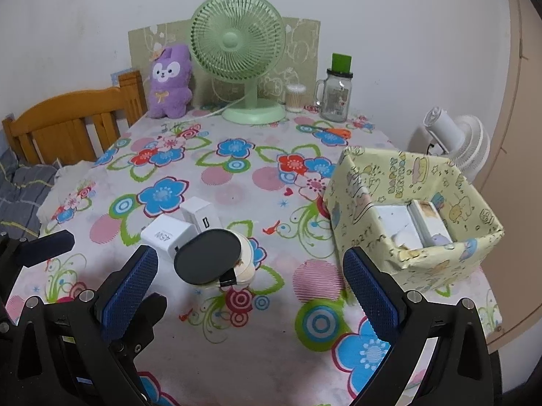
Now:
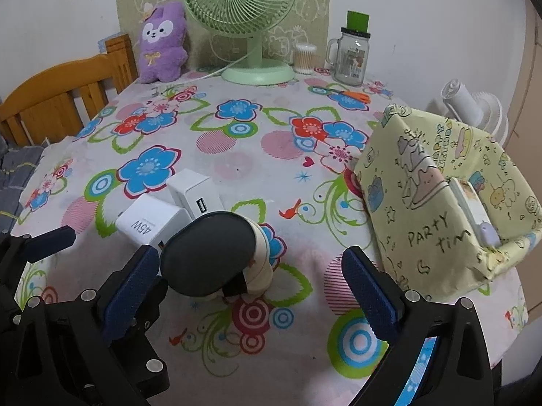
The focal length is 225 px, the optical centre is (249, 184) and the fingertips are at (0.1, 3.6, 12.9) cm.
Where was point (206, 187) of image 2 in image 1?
[209, 209]
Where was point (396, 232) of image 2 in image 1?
[346, 242]
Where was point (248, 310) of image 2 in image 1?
[237, 296]
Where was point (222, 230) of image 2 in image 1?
[220, 239]
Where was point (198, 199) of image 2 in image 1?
[203, 217]
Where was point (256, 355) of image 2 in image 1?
[242, 328]
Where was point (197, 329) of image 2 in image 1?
[200, 309]
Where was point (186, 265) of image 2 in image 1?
[193, 263]
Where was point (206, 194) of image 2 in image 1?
[209, 215]
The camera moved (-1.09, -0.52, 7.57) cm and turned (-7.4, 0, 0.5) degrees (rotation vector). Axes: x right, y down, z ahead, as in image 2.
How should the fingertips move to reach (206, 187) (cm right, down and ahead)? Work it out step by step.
Match in image 1: (209, 209)
Lens distortion: small
Without the rotation = (209, 209) rotated by (7.4, 0, -0.5) degrees = (209, 180)
Parallax in y = 180 - 187 = -7 px, too small to triangulate
Estimated depth ≈ 17.2 cm
Right of the camera = (x - centre x) · depth / focal length = (206 - 249) · 17.2 / 225 = -3.3 cm
Down from the camera = (y - centre y) · depth / focal length = (187 - 184) · 17.2 / 225 = 0.2 cm
From the fingertips = (right, down, depth) - fingertips = (-3.3, 0.2, 17.2) - (0.1, 3.6, 12.9) = (-3.4, -3.4, 4.3) cm
Between the fingers? no
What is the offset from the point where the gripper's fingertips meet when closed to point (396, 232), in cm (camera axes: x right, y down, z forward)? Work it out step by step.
Match in image 1: (346, 242)
Lens distortion: too large to triangulate
Estimated depth ≈ 14.0 cm
Right of the camera ≈ 11.1 cm
Down from the camera ≈ 3.6 cm
From the fingertips = (right, down, depth) - fingertips = (11.1, 3.6, 14.0) - (0.1, 3.6, 12.9) = (11.0, 0.0, 1.1) cm
Between the fingers? no
